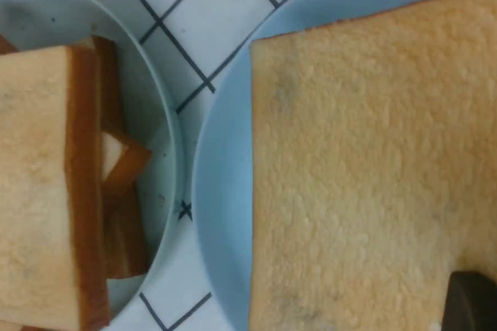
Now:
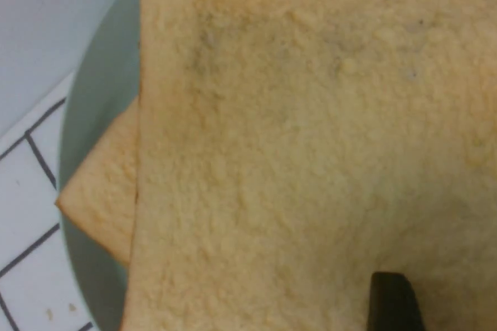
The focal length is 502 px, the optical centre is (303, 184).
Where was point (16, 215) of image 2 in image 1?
out of view
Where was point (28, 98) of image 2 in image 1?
out of view
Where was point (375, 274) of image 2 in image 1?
on the gripper
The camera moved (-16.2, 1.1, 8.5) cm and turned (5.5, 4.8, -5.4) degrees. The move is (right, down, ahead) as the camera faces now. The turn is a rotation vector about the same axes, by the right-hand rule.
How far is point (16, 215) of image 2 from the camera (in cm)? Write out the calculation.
In image 1: out of view, so can't triangulate
Estimated depth: about 20.4 cm
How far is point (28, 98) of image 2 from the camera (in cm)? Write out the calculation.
In image 1: out of view, so can't triangulate
Estimated depth: about 21.0 cm
